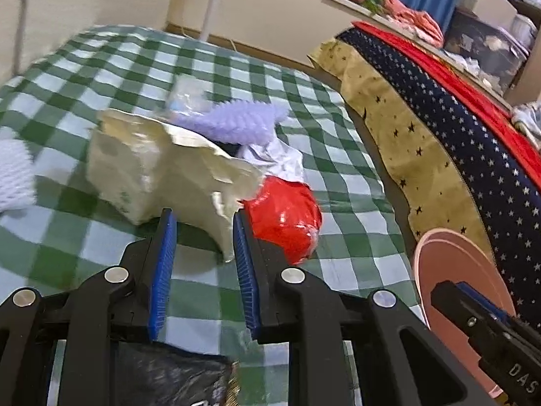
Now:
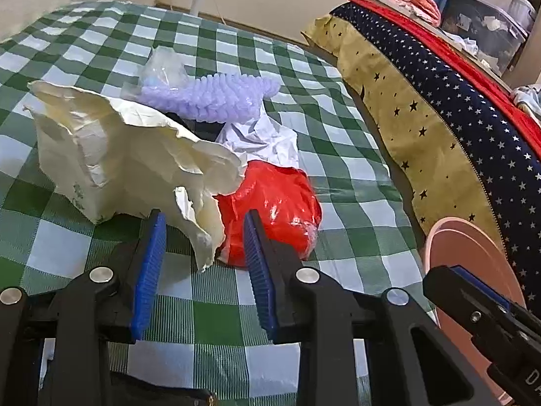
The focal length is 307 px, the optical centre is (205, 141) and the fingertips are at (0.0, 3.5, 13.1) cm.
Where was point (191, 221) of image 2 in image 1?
[225, 219]
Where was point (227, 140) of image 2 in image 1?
[244, 158]
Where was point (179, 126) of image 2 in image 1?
[215, 146]
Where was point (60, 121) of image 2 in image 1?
[124, 140]
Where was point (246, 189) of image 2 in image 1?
[261, 197]
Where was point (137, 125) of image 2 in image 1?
[184, 145]
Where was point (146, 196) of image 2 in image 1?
[179, 201]
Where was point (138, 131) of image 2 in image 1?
[183, 149]
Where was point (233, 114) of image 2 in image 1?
[251, 137]
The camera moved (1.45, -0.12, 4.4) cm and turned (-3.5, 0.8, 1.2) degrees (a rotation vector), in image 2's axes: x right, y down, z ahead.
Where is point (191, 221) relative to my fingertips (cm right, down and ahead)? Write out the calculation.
In image 1: (225, 219)
Lens distortion: small
Without the rotation = (225, 219) rotated by (3.5, -0.8, -1.2) degrees = (222, 199)
Disparity in x = 222 - 191 = 31 px
Pixels from centre = 222 - 205 = 17 px
Depth = (focal length * move right - pixels from centre * move ahead) / disparity = (307 * 1.45 - 17 * 4.4) / 31 = (445.15 - 74.8) / 31 = 370.35 / 31 = 11.9 cm
Right of the camera = (x - centre x) * depth / focal length = (191 - 205) * 11.9 / 307 = -0.5 cm
Down from the camera = (y - centre y) * depth / focal length = (221 - 141) * 11.9 / 307 = 3.1 cm
Offset = (right, down, depth) - fingertips = (-0.5, 3.1, 11.9) - (0.0, 3.5, 13.1) = (-0.5, -0.4, -1.2) cm
If I closed now, would that point be between the fingertips? yes
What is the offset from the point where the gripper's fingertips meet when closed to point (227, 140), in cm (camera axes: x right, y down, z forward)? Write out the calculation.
In image 1: (244, 158)
Lens distortion: small
Without the rotation = (244, 158) rotated by (3.5, -0.8, -1.2) degrees = (240, 138)
Disparity in x = 240 - 227 = 13 px
Pixels from centre = 240 - 205 = 35 px
Depth = (focal length * move right - pixels from centre * move ahead) / disparity = (307 * 1.45 - 35 * 4.4) / 13 = (445.15 - 154) / 13 = 291.15 / 13 = 22.4 cm
Right of the camera = (x - centre x) * depth / focal length = (227 - 205) * 22.4 / 307 = 1.6 cm
Down from the camera = (y - centre y) * depth / focal length = (140 - 141) * 22.4 / 307 = -0.1 cm
Offset = (right, down, depth) - fingertips = (1.6, -0.1, 22.4) - (0.0, 3.5, 13.1) = (1.6, -3.6, 9.3) cm
If I closed now, would that point be between the fingertips? no
